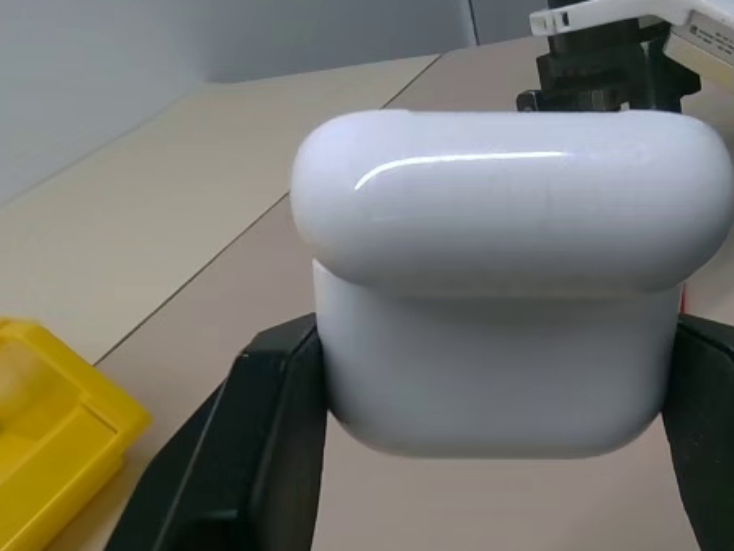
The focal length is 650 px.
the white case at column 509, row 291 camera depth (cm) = 7.5
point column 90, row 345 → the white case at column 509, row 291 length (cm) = 37.6
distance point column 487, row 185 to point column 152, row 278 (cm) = 41.9
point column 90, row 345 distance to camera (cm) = 40.1
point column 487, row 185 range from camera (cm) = 6.9
